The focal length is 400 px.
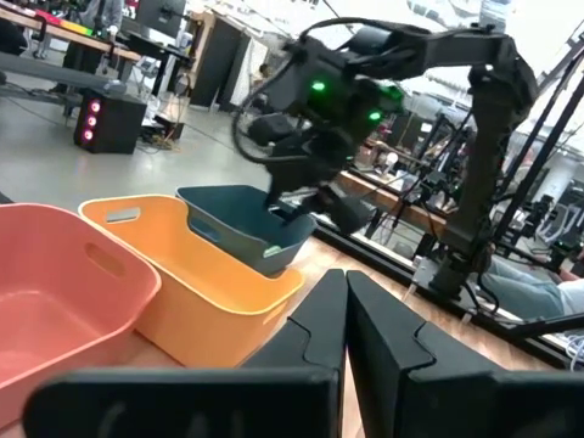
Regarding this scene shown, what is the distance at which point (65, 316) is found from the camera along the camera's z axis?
336 mm

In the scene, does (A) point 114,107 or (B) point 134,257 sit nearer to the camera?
(B) point 134,257

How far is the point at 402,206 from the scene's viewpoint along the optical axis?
5.994ft

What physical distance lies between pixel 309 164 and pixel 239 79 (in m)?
4.585

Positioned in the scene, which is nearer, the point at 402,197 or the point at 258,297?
the point at 258,297

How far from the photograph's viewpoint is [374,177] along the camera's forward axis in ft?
6.781

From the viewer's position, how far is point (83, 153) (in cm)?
326.5

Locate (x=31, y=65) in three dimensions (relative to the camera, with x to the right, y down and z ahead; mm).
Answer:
(-1849, -1093, 2895)

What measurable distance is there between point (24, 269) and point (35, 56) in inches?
142.26

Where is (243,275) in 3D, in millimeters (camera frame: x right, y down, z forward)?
(-53, 64, 449)

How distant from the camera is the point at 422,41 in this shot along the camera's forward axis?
39.4 cm

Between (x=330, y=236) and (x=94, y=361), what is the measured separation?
0.589 meters

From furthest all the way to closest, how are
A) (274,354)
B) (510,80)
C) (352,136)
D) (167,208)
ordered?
(510,80)
(167,208)
(352,136)
(274,354)

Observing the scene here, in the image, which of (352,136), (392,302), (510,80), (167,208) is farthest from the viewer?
(510,80)

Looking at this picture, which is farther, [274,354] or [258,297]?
[258,297]

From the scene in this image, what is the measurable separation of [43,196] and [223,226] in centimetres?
234.6

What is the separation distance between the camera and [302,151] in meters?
0.432

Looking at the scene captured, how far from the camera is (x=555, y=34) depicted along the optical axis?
388.6 cm

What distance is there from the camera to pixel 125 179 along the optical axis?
10.103 feet

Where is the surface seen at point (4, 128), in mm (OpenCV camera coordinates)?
(-2180, -688, 3103)

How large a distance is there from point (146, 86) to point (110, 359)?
3.964m

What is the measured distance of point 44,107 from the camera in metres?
3.935

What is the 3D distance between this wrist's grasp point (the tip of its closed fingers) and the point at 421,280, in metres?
0.681

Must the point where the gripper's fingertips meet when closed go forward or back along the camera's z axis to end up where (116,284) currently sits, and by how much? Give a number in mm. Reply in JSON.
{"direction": "forward", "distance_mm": 218}

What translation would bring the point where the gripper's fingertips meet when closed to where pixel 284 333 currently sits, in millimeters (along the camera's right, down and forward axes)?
(-18, 0, -40)

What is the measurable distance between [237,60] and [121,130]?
1.806 m

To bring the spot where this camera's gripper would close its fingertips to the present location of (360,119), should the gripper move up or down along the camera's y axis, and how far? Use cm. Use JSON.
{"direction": "up", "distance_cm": 12.6}
